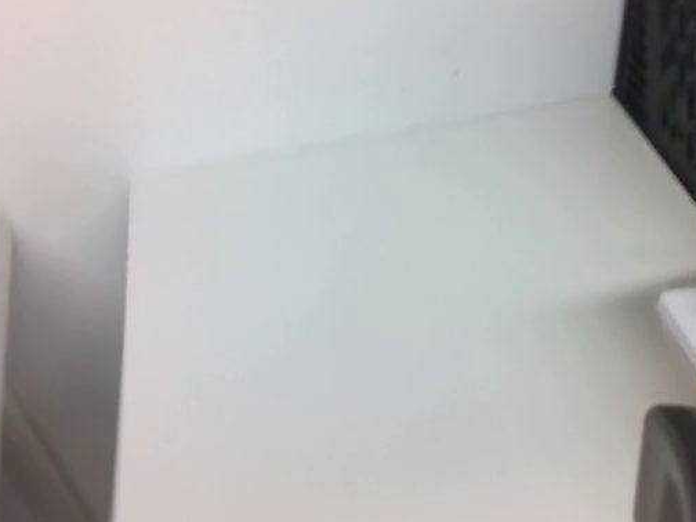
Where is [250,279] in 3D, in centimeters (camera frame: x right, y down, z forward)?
(-6.4, 1.2, 55.5)

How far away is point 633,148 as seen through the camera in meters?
0.65

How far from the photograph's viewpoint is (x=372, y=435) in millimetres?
462

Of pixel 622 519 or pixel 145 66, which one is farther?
pixel 145 66

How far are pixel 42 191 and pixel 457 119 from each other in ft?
1.07

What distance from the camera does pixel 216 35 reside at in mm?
583

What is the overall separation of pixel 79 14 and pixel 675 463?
21.10 inches

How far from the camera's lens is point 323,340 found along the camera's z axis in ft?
1.69

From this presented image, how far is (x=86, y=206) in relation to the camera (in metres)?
0.66

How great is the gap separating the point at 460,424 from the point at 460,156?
248 millimetres

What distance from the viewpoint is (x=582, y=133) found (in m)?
0.66

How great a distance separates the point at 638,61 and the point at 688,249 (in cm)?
15.6

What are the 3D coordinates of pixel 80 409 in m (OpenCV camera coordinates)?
(-0.260, 0.145, 0.832)

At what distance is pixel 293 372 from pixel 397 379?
0.202 feet

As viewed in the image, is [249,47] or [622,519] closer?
[622,519]

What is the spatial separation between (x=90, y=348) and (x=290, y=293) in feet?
1.01

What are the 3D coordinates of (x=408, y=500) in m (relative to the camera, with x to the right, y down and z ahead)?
(0.031, 0.124, 0.433)

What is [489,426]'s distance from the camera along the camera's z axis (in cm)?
46.5

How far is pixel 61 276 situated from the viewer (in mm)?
708

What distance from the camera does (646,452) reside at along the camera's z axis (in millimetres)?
110
